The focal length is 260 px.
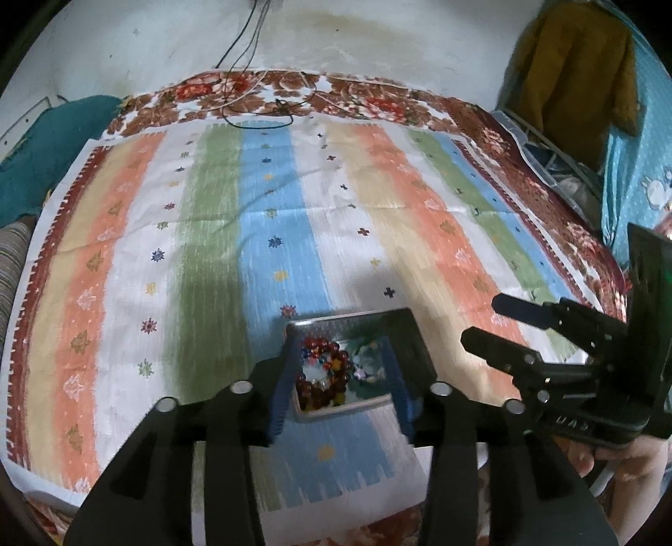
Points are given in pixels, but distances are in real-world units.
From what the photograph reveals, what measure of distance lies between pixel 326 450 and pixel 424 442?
20.5 cm

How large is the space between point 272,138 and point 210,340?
0.49 metres

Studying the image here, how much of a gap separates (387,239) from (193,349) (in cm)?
32.9

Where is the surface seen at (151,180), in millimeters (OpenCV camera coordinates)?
(-385, -197, 396)

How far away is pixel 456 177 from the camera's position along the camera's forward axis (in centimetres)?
62.8

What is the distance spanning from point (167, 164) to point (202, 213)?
208mm

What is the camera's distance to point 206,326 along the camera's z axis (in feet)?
0.90

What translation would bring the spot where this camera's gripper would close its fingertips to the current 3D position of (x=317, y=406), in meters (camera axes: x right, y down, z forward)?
(-0.024, 0.104, 0.122)

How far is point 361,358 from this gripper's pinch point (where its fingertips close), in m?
0.17

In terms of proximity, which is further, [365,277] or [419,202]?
[419,202]

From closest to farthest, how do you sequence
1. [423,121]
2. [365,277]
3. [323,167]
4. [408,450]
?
[408,450]
[365,277]
[323,167]
[423,121]

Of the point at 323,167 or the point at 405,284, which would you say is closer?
the point at 405,284

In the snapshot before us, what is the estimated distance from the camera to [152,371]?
0.730 ft

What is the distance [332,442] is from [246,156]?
1.758ft

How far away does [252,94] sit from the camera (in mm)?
659

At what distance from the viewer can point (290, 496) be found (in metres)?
0.18

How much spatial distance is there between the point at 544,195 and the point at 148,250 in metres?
1.22

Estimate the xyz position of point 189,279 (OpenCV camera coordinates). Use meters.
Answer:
(-0.203, 0.004, 0.305)

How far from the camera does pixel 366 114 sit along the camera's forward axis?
732mm

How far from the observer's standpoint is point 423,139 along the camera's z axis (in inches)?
28.43

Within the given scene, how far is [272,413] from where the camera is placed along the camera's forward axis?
7.3 centimetres

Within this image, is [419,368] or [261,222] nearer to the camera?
[419,368]

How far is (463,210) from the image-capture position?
21.12 inches

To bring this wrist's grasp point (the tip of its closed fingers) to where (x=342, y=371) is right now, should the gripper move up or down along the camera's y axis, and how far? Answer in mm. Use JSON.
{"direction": "down", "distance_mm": 72}

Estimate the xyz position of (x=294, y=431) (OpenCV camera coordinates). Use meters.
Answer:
(-0.047, 0.159, 0.230)

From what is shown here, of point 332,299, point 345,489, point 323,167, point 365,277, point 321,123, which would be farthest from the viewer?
point 321,123

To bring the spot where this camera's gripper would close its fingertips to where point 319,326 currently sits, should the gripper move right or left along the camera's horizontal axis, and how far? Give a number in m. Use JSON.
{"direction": "left", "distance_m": 0.021}
